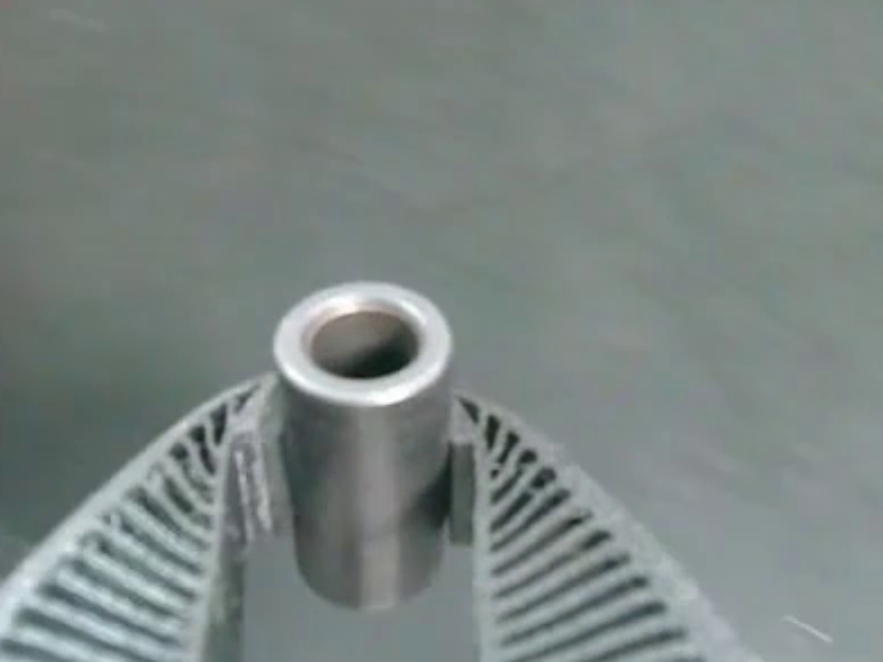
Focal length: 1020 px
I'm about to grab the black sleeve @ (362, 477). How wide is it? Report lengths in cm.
Approximately 1.9 cm
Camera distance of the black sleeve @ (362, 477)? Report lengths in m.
Approximately 0.114 m
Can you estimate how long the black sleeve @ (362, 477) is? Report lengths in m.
Approximately 0.042 m
